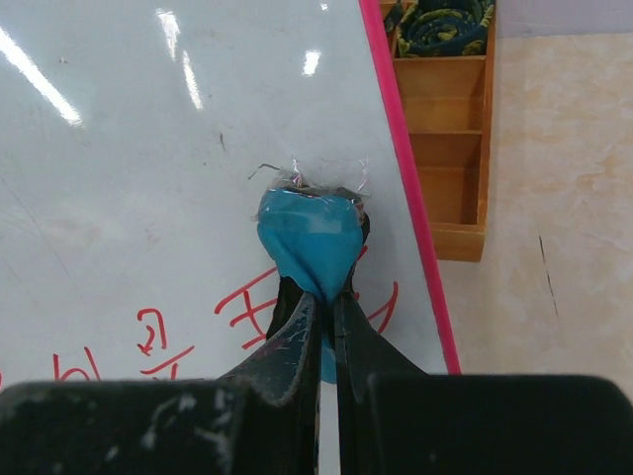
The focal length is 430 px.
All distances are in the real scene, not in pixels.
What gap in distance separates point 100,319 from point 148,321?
0.067 feet

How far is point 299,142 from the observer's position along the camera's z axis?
5.86 inches

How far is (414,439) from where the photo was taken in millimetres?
30

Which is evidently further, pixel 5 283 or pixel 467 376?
pixel 5 283

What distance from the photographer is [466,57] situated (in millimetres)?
363

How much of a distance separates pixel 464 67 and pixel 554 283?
0.660 ft

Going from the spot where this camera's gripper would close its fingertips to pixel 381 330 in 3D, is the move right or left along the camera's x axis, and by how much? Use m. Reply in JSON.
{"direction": "right", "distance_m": 0.021}

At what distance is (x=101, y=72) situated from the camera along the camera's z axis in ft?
0.47

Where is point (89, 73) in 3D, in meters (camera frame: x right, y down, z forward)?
(-0.074, -0.053, 0.144)

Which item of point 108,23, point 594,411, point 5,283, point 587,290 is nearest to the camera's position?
point 594,411

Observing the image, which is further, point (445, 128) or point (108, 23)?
point (445, 128)

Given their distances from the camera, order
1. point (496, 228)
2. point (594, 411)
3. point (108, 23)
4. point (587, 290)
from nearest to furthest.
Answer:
point (594, 411)
point (108, 23)
point (587, 290)
point (496, 228)

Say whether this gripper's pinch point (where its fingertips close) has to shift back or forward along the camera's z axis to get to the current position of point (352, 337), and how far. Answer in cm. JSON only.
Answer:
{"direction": "back", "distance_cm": 5.1}

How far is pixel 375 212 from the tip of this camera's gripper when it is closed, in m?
0.04

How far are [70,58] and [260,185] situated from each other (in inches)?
2.84

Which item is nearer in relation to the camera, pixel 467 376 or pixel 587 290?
pixel 467 376

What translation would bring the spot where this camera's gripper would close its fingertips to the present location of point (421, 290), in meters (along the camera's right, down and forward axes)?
(0.036, 0.000, 0.022)

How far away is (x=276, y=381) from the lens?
7.5 centimetres

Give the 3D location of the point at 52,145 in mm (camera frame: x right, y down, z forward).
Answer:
(-92, -32, 155)

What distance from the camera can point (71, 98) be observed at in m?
0.15

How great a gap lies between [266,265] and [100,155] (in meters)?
0.07

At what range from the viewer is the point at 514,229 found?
0.33 meters

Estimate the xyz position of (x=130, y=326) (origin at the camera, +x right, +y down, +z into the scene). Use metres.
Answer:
(-0.079, 0.038, 0.186)

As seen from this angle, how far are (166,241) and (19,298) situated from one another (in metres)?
0.07

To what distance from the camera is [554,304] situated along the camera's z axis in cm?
29.5

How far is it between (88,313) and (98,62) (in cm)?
10.1

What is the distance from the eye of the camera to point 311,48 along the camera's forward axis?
0.14m
